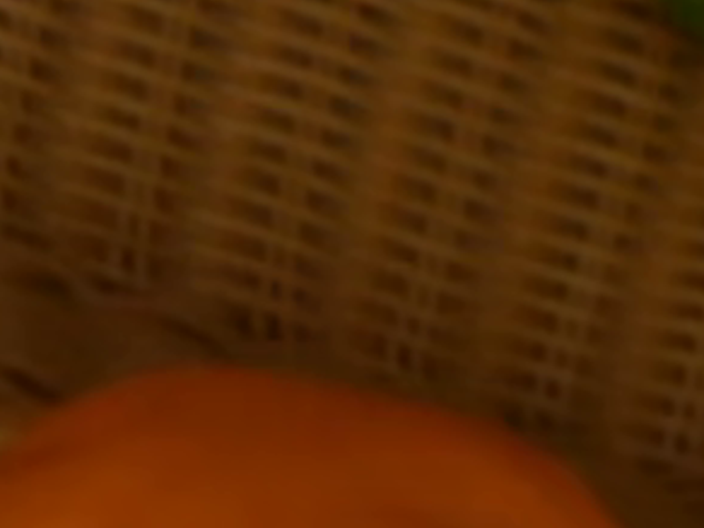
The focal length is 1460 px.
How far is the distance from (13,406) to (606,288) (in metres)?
0.110

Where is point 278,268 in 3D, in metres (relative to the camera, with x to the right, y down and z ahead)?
(-0.012, 0.001, 0.234)

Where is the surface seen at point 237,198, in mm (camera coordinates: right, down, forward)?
(-18, -10, 233)

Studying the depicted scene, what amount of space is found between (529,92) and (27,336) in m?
0.096

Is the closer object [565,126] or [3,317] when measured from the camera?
[3,317]

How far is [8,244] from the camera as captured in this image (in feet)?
0.731

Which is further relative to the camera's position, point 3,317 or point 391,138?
point 391,138

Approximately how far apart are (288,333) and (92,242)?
0.113 feet

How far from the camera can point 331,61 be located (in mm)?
238

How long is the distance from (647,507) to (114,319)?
0.089 metres

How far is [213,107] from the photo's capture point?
0.232m

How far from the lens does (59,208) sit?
0.739 ft

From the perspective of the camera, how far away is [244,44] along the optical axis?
9.21 inches

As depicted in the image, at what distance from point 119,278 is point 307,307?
31mm

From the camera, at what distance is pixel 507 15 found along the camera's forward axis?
9.69 inches

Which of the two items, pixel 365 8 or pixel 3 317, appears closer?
pixel 3 317

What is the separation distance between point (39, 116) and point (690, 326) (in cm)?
11.2

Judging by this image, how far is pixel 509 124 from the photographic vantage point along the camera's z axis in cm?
24.6

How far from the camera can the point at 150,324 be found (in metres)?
0.220

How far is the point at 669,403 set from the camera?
0.252 m

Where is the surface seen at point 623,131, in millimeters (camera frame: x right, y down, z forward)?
(44, -21, 251)
